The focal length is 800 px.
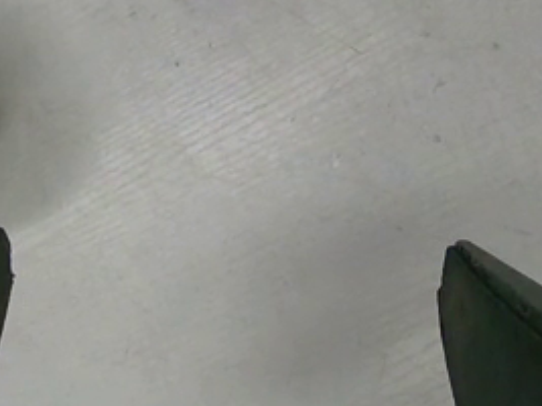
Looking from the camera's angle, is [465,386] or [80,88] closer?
[465,386]

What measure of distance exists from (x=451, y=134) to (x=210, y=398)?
13.5cm

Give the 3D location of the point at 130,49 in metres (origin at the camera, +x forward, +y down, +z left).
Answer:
(0.306, -0.060, 0.054)

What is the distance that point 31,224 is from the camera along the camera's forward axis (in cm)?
31.3

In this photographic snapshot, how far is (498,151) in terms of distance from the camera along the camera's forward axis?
294mm

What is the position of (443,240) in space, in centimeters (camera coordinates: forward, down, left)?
(29.7, 1.4, -6.3)

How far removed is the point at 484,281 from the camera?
12.2 cm

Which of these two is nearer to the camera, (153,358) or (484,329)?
(484,329)

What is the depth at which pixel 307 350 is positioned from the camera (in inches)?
11.99

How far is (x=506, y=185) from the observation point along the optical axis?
29.4cm

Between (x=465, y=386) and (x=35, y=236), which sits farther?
(x=35, y=236)

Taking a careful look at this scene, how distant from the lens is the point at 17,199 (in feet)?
1.029

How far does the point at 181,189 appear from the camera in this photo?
30.7cm

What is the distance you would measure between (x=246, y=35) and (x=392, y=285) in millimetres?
109

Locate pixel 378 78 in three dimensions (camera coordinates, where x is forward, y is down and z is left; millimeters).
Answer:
(297, -47, -40)

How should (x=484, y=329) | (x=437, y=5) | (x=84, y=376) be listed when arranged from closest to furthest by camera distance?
1. (x=484, y=329)
2. (x=437, y=5)
3. (x=84, y=376)

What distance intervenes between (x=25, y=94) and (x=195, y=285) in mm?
101

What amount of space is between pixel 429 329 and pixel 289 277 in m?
0.055

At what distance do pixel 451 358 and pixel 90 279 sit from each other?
0.198m

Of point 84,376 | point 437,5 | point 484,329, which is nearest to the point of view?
point 484,329

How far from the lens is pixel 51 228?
1.026ft

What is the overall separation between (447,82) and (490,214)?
0.051m

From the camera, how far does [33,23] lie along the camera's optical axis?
1.017 ft
